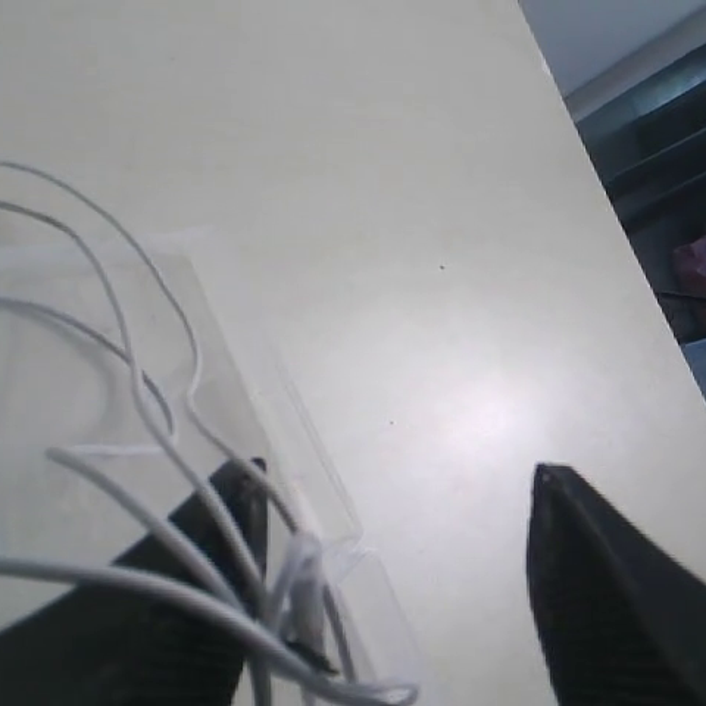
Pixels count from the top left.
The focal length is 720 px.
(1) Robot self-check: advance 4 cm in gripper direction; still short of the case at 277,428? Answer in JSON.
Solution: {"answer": true}
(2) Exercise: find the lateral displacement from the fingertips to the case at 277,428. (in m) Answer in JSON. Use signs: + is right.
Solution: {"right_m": -0.037}
